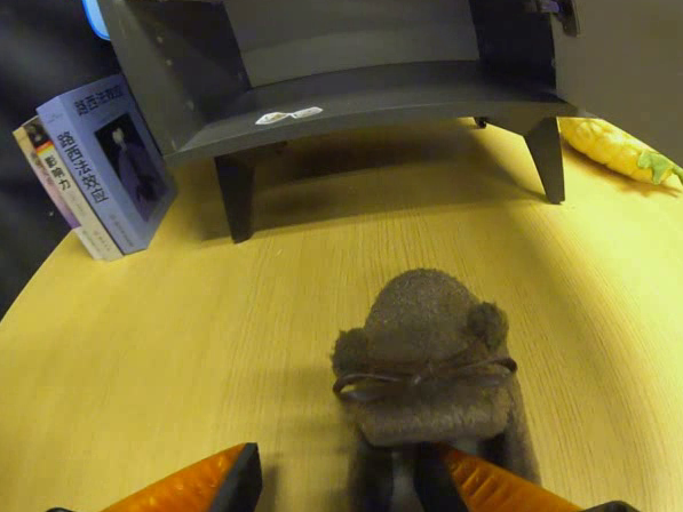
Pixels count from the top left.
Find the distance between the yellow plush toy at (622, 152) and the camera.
12.3 inches
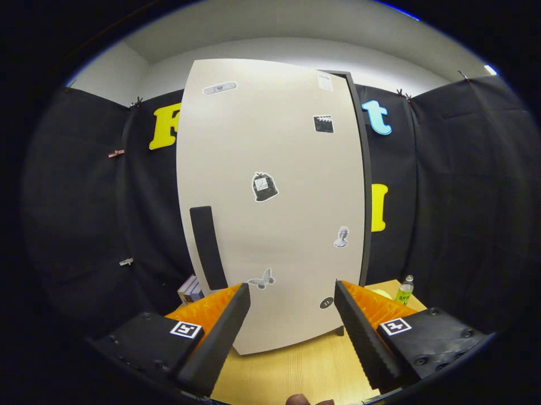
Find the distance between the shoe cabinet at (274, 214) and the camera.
11.1 inches
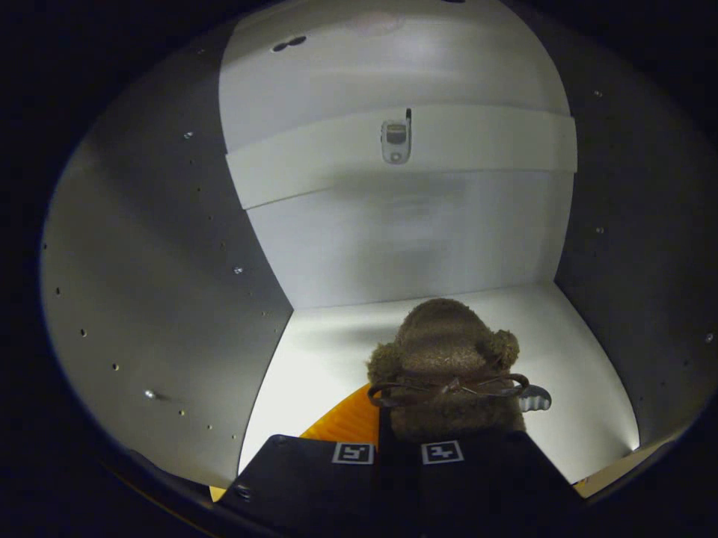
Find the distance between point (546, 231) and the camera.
8.0 inches
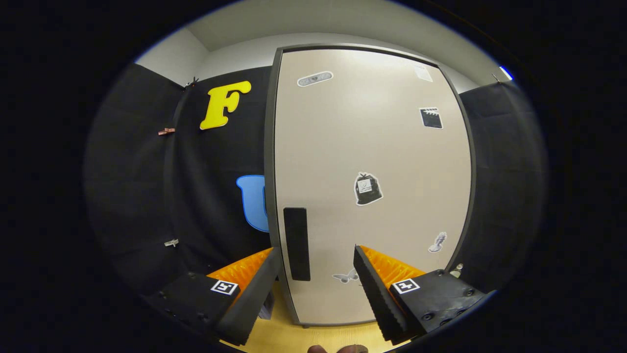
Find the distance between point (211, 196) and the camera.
24.4 inches
